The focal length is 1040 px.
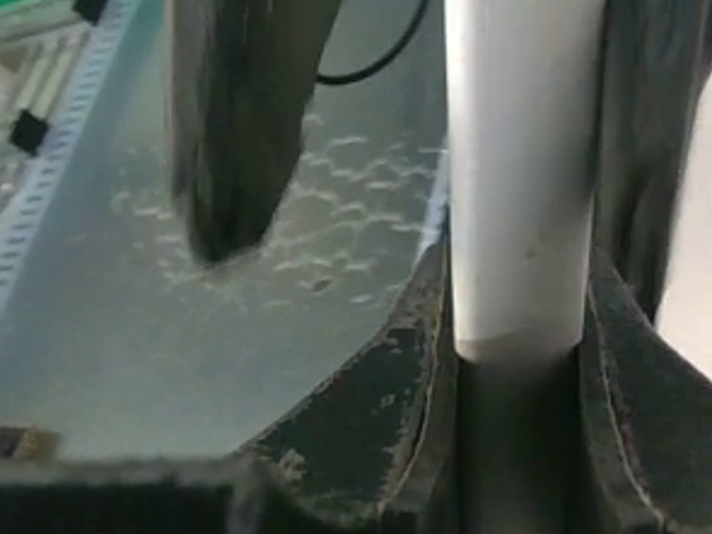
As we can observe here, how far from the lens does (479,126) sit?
9.1 cm

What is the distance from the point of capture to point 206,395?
1.900 ft

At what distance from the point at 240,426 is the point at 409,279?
11.4cm

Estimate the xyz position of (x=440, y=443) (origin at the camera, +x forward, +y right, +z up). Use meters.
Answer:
(0.087, 0.007, -0.014)

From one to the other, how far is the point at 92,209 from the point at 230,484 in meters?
0.712

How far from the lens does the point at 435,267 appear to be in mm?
129

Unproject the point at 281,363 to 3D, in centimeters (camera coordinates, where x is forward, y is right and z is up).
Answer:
(55.5, -3.6, -4.8)

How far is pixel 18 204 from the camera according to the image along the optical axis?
2.585ft

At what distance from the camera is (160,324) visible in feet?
2.062

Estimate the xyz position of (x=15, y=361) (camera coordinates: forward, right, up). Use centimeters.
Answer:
(69.7, -20.6, -5.5)

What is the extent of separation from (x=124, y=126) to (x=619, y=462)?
710 millimetres

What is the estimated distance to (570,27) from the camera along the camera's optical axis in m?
0.083

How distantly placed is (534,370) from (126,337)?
1.818 ft

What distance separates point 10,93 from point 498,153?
0.843m

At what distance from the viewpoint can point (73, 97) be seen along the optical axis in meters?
0.818

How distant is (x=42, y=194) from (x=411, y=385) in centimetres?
71.7

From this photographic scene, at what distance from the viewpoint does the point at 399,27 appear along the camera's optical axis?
622 mm

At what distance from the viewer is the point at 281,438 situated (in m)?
0.086
